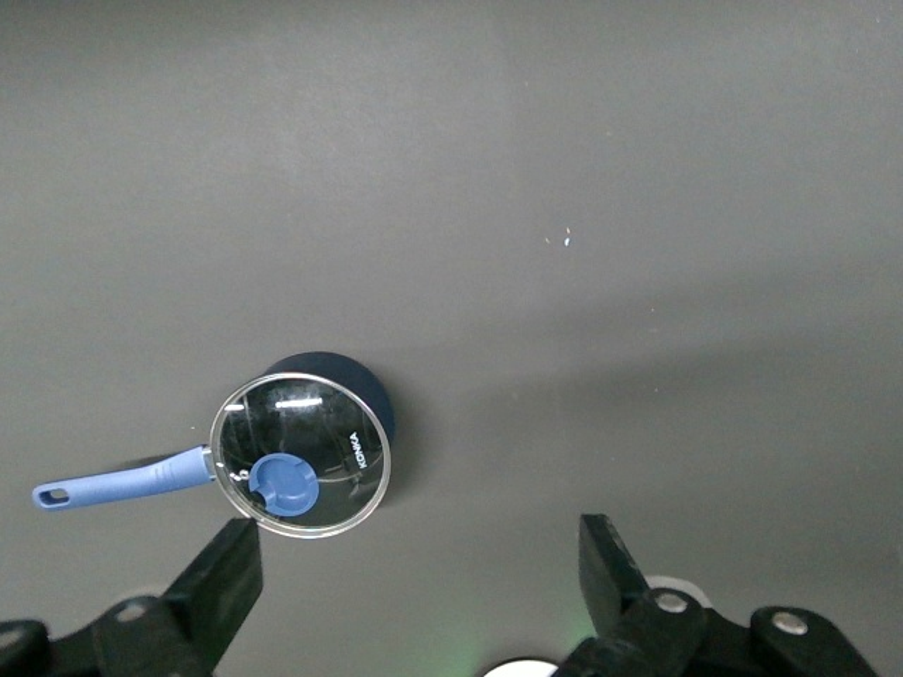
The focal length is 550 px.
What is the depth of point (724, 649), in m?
0.10
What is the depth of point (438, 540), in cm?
62.3
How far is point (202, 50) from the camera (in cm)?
49.0
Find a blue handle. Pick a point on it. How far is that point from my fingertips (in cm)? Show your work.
Where the fingertips would meet: at (421, 551), depth: about 16.4 cm
Blue handle: at (184, 471), depth: about 53.5 cm
Forward = object depth - fingertip depth = 53.5 - 16.4 = 37.1 cm
Right of the fingertips: about -25.7 cm
Down from the fingertips: about 6.3 cm
Distance = sqrt(forward^2 + right^2 + down^2) = sqrt(37.1^2 + (-25.7)^2 + 6.3^2) = 45.6 cm
